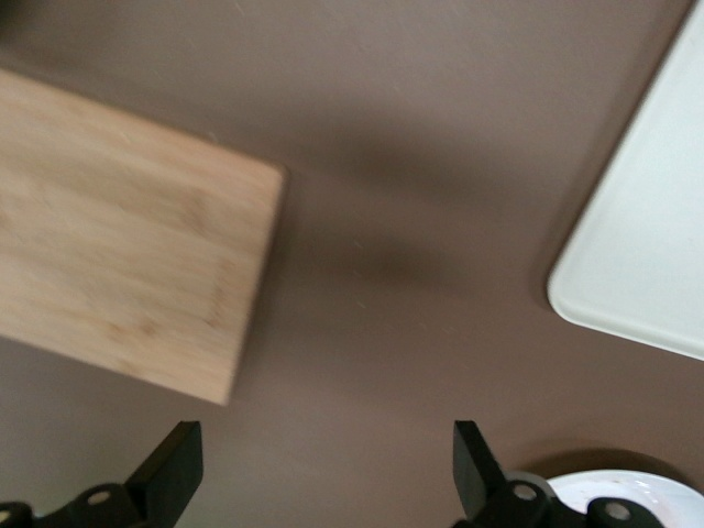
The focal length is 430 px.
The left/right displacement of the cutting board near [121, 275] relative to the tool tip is 18.6 centimetres to the left.
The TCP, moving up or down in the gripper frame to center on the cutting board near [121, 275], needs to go 4.0 centimetres up.
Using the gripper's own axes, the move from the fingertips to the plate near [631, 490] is 27.4 centimetres to the right, 17.0 centimetres down and 22.6 centimetres forward.
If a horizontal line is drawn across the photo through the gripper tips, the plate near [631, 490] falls below it.
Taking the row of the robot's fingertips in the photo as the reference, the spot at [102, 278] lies above it.
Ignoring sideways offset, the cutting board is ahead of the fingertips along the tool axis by 19.4 centimetres.
